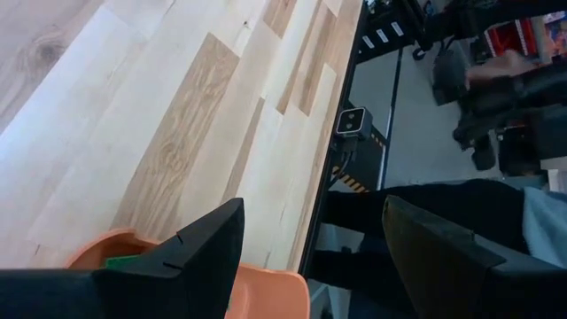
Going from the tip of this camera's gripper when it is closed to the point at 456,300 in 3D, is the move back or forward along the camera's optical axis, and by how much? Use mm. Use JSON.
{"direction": "back", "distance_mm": 43}

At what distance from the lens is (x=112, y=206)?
23.6 centimetres

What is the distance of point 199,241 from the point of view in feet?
0.231

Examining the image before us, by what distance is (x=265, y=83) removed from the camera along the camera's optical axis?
36.8cm

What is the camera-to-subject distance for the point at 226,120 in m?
0.322

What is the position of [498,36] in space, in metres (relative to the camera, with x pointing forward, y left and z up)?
(3.350, -2.503, 1.484)

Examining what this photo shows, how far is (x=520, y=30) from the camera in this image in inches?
122.26

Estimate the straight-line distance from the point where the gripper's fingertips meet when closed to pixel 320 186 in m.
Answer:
0.314

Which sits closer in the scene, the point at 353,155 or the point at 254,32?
the point at 254,32

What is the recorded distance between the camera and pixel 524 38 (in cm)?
310.7

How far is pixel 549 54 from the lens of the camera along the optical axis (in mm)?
2545

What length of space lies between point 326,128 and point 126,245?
0.312m

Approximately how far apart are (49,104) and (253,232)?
0.222m

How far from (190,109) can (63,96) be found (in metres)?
0.104

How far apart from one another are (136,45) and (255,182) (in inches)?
7.26

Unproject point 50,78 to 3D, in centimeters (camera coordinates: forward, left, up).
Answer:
(21.6, 18.0, 6.4)

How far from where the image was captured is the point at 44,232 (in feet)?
0.672

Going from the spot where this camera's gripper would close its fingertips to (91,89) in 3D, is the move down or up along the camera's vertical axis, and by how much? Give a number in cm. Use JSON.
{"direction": "up", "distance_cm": 8.0}

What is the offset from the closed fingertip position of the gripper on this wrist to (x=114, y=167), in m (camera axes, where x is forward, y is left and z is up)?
(0.131, 0.155, 0.014)

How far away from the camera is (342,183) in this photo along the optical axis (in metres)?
1.832

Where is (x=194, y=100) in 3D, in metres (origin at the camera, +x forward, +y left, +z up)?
(0.297, 0.095, 0.064)

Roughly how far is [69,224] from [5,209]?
1.48 inches

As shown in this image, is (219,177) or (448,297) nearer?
(448,297)

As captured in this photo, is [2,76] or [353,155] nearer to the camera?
[2,76]

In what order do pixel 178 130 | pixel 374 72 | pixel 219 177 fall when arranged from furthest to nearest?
1. pixel 374 72
2. pixel 219 177
3. pixel 178 130

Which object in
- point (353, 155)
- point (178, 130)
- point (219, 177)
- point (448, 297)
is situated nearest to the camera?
point (448, 297)

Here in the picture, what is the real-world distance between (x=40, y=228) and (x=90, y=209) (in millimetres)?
32
